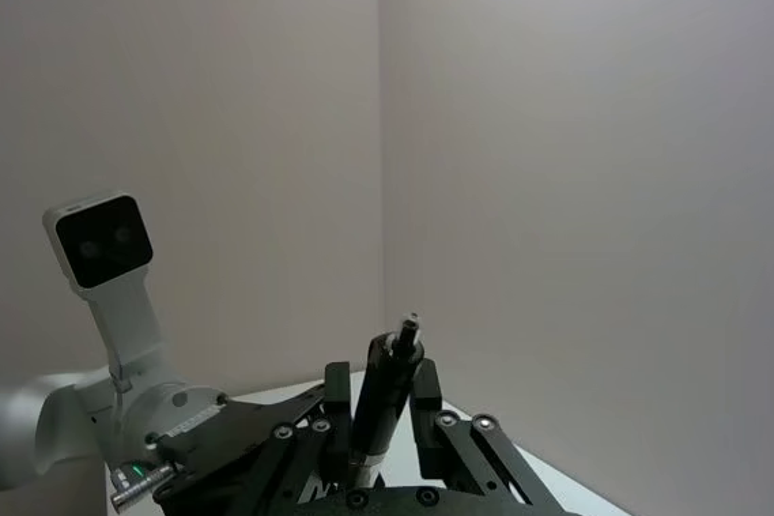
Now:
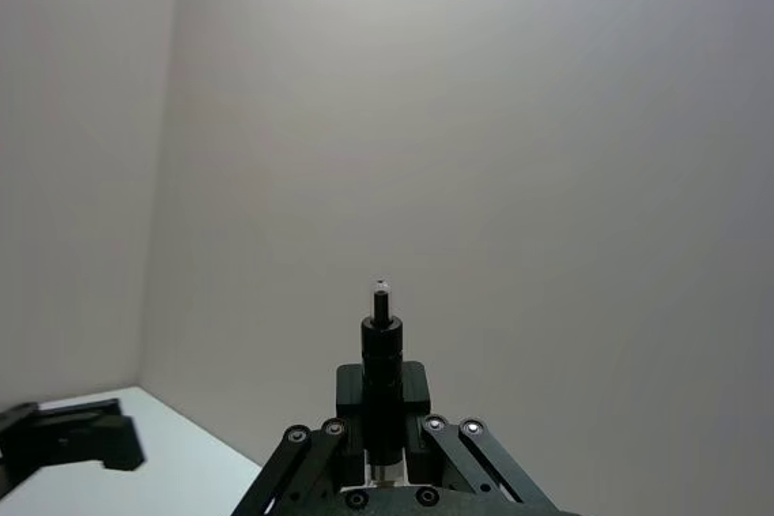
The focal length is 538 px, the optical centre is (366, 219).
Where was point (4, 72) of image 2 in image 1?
[249, 99]
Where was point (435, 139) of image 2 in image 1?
[683, 80]
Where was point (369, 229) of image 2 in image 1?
[610, 193]
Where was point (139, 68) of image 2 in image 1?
[353, 71]
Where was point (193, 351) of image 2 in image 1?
[435, 333]
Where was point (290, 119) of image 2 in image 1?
[506, 90]
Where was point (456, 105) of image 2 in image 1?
[706, 35]
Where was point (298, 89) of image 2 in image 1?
[510, 58]
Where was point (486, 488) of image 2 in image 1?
on the gripper
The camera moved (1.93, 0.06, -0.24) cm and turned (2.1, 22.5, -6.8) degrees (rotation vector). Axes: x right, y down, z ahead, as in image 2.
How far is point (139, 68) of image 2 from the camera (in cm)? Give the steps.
Match in image 1: (353, 71)
Lens distortion: small
With the camera's turn undone = (353, 71) rotated by (-2.1, -22.5, 6.8) degrees = (148, 67)
Disparity in x = 148 - 139 = 9 px, too small to triangulate
Depth by eye ≈ 79.0 cm
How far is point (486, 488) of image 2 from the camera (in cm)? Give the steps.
Match in image 1: it moves with the camera, so can't triangulate
Depth by eye ≈ 10.9 cm
